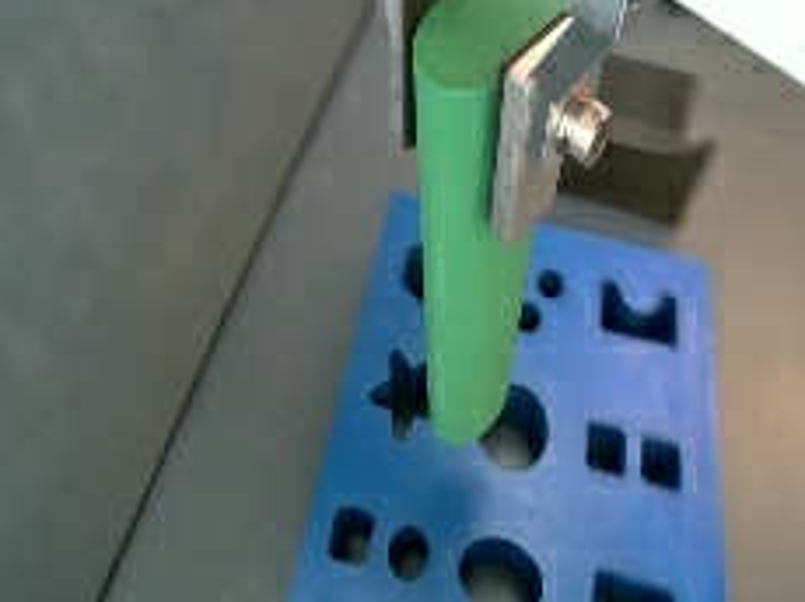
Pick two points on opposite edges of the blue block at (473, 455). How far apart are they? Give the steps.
Actual size ≈ 22.5 cm
Edge pixels: (335, 425), (718, 510)
Size in the image = sqrt((718 - 335)^2 + (510 - 425)^2) = 392 px
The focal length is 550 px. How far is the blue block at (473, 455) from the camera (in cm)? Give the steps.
Distance = focal length * actual size / size in the image = 550 * 22.5 / 392 = 31.6 cm
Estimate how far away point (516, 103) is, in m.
0.111
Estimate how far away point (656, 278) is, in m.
0.375
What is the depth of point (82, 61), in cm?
36.6
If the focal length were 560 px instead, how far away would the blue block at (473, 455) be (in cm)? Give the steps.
Distance = focal length * actual size / size in the image = 560 * 22.5 / 392 = 32.1 cm
